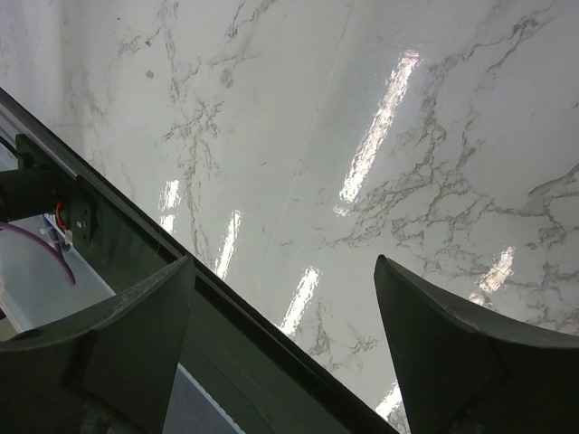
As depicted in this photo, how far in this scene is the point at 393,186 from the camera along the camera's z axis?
205mm

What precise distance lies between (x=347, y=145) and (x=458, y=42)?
77 millimetres

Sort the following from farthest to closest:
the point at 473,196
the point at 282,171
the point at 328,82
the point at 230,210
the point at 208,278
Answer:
the point at 208,278, the point at 230,210, the point at 282,171, the point at 328,82, the point at 473,196

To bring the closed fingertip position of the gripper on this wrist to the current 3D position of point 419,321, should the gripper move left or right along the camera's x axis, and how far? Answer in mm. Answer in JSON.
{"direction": "right", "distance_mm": 40}

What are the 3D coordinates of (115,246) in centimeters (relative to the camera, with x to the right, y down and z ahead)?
(-20.7, 3.4, 42.2)

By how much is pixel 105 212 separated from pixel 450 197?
38.0cm

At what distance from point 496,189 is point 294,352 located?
201 millimetres

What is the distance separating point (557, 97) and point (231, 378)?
0.341 metres

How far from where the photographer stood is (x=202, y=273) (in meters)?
0.340

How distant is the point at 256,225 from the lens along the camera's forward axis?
0.915 feet

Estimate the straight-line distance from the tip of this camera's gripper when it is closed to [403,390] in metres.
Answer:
0.063

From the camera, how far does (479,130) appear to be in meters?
0.172

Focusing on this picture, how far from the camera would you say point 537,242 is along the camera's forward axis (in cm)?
17.0

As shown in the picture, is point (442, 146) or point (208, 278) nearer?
point (442, 146)

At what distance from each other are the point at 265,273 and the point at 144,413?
192 mm

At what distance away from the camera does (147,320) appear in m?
0.100

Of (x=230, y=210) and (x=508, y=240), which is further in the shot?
(x=230, y=210)

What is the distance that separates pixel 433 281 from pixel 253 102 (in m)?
0.166

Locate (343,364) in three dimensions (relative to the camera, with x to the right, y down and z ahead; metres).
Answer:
(0.042, 0.111, 0.266)

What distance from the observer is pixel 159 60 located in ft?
0.963

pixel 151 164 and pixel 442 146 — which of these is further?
pixel 151 164

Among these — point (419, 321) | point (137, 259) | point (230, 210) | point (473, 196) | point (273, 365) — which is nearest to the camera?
point (419, 321)

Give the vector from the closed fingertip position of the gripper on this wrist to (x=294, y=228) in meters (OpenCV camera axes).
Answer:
(0.007, -0.013, 0.108)

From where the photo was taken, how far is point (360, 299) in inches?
9.46

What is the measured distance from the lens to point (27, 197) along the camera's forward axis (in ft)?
1.399

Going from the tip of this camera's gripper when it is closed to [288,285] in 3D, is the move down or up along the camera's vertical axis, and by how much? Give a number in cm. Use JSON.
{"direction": "down", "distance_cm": 3.2}

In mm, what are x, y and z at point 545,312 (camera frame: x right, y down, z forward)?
(130, 48, 177)
